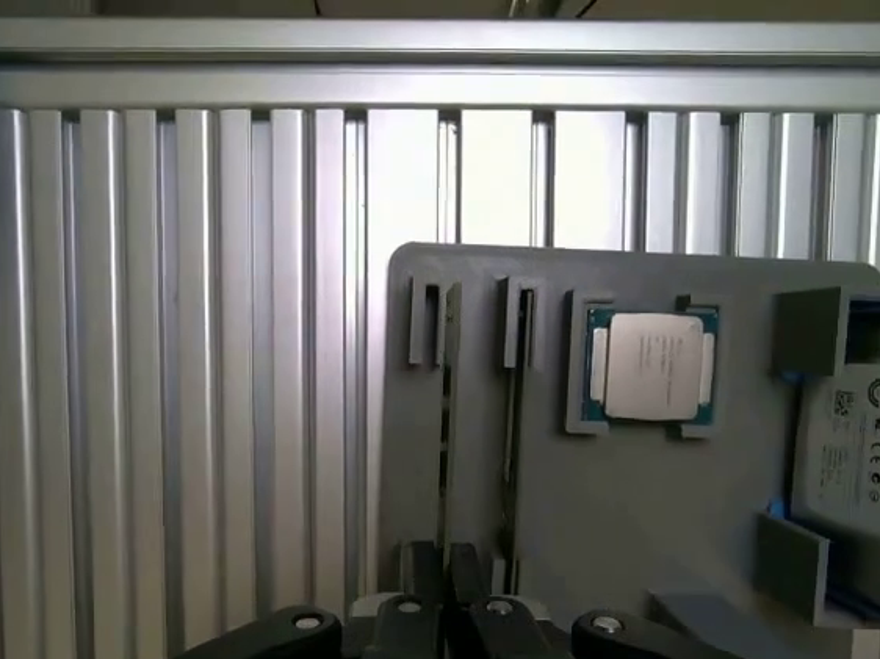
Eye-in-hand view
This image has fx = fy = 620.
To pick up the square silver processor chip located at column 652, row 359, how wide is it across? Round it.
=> 4 centimetres.
